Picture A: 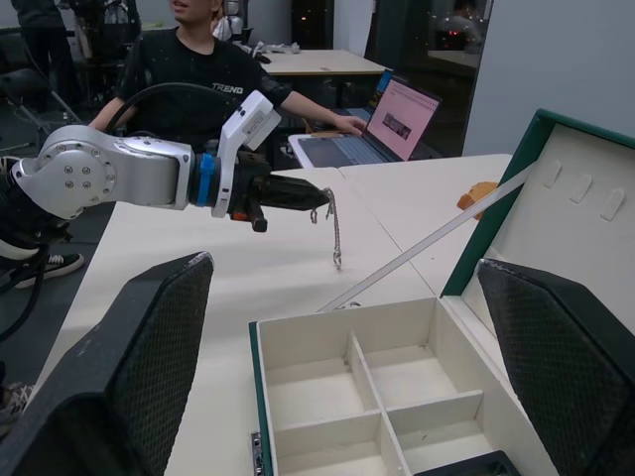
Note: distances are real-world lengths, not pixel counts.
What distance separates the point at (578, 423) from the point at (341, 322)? 27.0 centimeters
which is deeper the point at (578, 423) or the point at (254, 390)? The point at (254, 390)
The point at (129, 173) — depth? 32.0 centimeters
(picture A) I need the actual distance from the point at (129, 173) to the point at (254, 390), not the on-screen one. 20.8 centimeters
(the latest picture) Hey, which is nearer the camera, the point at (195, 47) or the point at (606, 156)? The point at (606, 156)
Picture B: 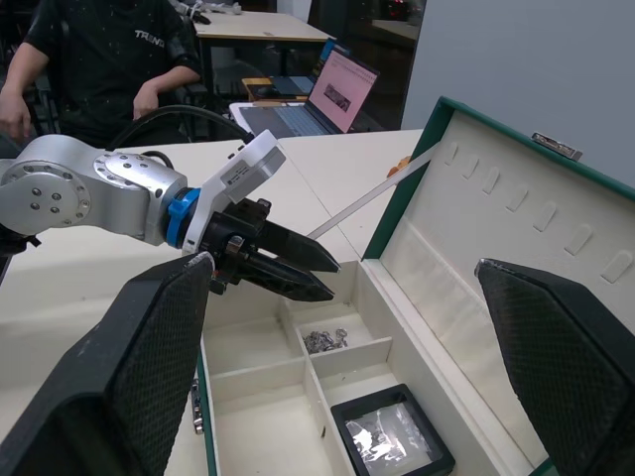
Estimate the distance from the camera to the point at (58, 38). 113.3 centimeters
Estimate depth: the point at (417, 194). 36.0 centimeters
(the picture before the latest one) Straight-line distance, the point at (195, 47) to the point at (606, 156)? 122.4 centimeters
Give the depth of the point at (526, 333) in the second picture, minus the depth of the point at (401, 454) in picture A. -16.2 centimeters
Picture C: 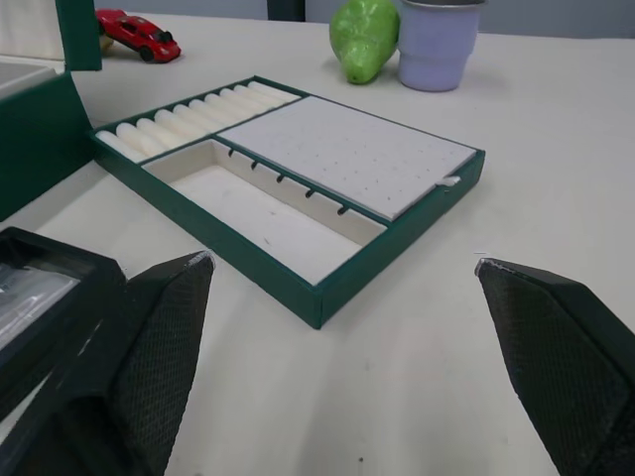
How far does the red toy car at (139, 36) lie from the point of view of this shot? 42.7 centimeters
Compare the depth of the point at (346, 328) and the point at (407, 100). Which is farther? The point at (407, 100)
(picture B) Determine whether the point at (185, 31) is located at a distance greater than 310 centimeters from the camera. No
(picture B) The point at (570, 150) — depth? 23.6 centimeters
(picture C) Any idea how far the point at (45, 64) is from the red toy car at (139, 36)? 21.8 centimeters
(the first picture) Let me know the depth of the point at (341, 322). 33.2 centimeters
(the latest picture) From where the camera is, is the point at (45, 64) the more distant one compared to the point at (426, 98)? No
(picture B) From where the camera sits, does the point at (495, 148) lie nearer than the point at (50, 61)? Yes
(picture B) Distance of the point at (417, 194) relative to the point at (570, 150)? 13.9 centimeters
